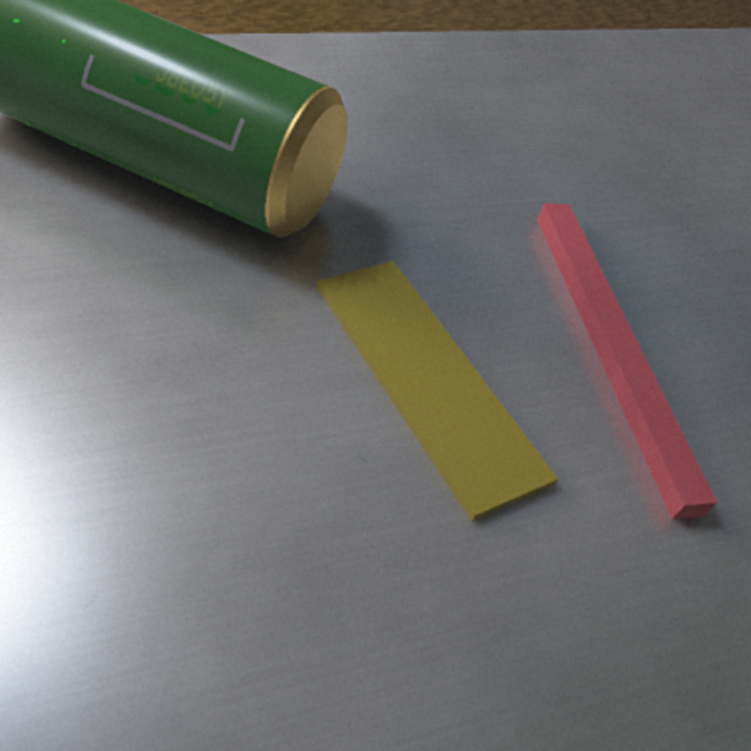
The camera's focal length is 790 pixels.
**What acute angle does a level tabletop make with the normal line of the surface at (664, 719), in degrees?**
90°

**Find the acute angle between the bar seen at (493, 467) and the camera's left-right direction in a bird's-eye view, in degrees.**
61°

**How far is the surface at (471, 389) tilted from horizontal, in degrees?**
0°

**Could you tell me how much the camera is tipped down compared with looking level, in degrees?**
49°

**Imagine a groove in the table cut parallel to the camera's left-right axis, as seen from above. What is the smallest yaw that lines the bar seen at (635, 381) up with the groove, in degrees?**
80°

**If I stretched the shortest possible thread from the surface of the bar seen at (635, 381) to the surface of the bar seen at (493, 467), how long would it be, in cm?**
3 centimeters

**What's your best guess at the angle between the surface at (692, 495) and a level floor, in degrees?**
1°

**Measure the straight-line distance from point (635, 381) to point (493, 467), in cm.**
6 centimeters

